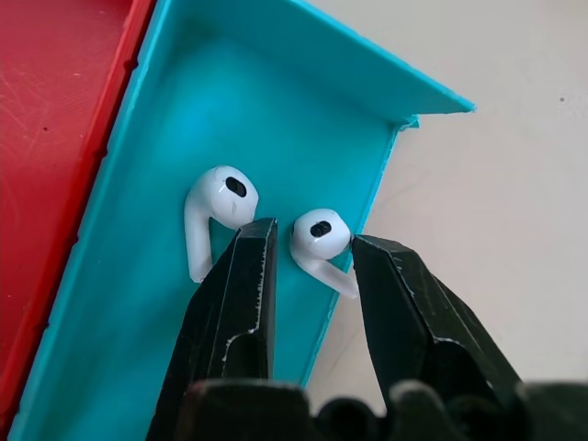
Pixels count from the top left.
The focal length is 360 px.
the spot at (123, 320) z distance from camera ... 9.8 centimetres
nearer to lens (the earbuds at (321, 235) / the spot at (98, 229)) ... The spot at (98, 229)
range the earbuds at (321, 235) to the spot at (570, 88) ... 13.2 centimetres
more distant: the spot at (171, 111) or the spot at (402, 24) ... The spot at (402, 24)
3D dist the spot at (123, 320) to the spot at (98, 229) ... 3.4 centimetres
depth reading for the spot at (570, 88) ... 15.1 centimetres
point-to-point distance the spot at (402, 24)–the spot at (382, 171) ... 4.9 centimetres
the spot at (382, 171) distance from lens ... 12.2 centimetres
